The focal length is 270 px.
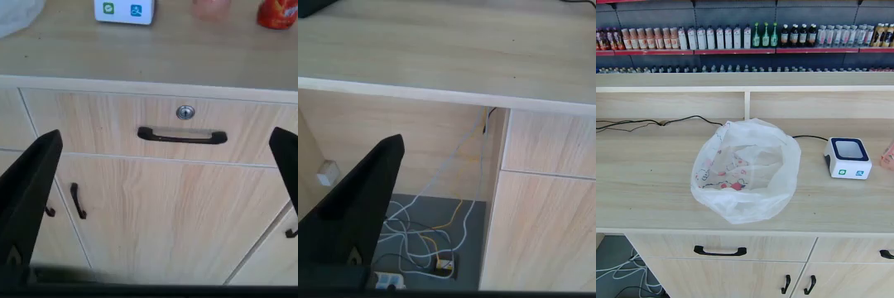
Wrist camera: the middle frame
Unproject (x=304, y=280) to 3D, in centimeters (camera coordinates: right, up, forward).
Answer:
(-3.2, -3.0, 6.7)

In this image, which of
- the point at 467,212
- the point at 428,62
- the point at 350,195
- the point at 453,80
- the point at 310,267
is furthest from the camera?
the point at 467,212

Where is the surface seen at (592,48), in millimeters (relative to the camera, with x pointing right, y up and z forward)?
(257, 179, 449)

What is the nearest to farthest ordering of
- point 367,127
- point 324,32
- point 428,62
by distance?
point 428,62
point 324,32
point 367,127

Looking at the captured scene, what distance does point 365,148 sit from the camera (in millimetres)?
1184

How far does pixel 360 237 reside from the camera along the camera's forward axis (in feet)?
0.307

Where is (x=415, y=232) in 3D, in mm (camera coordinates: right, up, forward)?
(-130, -368, 1224)

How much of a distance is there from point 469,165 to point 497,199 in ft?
2.133

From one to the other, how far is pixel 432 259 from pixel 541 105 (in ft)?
3.165

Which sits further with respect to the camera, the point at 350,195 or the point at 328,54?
the point at 328,54

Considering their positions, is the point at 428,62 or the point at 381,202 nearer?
the point at 381,202

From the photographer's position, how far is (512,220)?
1.798 ft

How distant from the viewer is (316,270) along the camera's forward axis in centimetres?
7.0

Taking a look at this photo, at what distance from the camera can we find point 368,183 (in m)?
0.100

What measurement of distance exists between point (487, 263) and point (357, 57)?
576 mm

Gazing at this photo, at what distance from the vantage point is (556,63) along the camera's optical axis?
41.4 centimetres

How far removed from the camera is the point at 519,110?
35.7cm

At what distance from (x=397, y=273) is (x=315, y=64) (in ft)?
3.080

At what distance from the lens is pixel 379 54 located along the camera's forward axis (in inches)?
17.08

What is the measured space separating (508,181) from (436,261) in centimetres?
79.4

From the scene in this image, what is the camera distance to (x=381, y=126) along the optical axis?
107.7 cm

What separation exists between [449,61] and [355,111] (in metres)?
0.711

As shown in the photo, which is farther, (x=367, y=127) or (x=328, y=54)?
(x=367, y=127)
